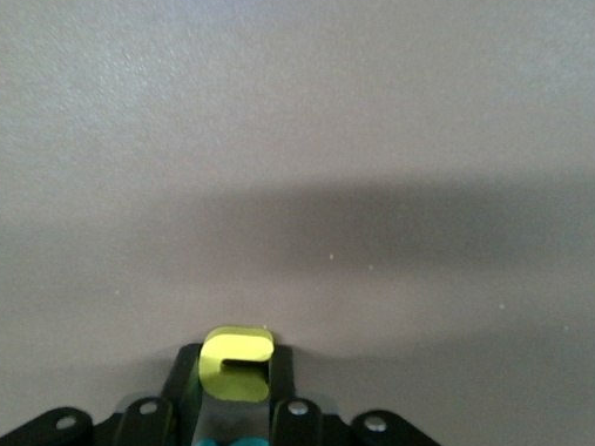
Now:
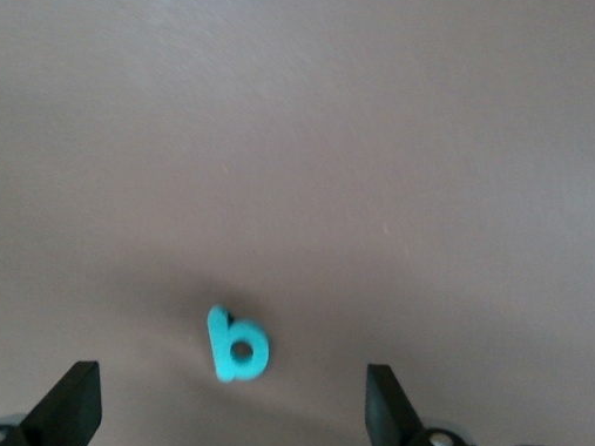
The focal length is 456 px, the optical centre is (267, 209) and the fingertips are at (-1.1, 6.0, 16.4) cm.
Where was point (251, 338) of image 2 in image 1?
out of view
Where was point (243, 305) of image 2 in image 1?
[227, 427]
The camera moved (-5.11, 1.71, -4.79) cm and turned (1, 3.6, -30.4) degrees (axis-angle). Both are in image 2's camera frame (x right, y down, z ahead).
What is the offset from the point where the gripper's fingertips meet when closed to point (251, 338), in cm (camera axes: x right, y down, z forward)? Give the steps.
Same point in image 1: out of view, so can't triangulate
Depth ≈ 19.9 cm
Right of the camera = (x − centre x) × depth ÷ focal length = (251 − 267) × 19.9 ÷ 456 = -0.7 cm
Down from the camera = (y − centre y) × depth ÷ focal length = (338 − 209) × 19.9 ÷ 456 = 5.6 cm
From the fingertips = (right, down, depth) − fingertips = (-0.7, 5.6, 19.9) − (-1.1, 6.0, 16.4) = (0.4, -0.4, 3.5) cm
Is that point where the fingertips would close? no
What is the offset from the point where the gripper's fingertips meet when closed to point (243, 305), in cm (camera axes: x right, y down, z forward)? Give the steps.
Same point in image 1: (227, 427)
Lens distortion: small
Without the rotation = (227, 427) rotated by (-1, -3.6, 30.4) degrees = (89, 381)
Disparity in x = 89 − 243 = -154 px
Pixels from centre = 89 − 267 = -178 px
Depth = (focal length × move right − pixels from centre × move ahead) ÷ disparity = (456 × (-5.11) − (-178) × (-4.79)) ÷ (-154) = (-2330.16 − 852.62) ÷ (-154) = -3182.78 ÷ (-154) = 20.7 cm
Right of the camera = (x − centre x) × depth ÷ focal length = (243 − 267) × 20.7 ÷ 456 = -1.1 cm
Down from the camera = (y − centre y) × depth ÷ focal length = (305 − 209) × 20.7 ÷ 456 = 4.4 cm
From the fingertips = (right, down, depth) − fingertips = (-1.1, 4.4, 20.7) − (-1.1, 6.0, 16.4) = (0.0, -1.6, 4.3) cm
Is that point where the fingertips would close? no
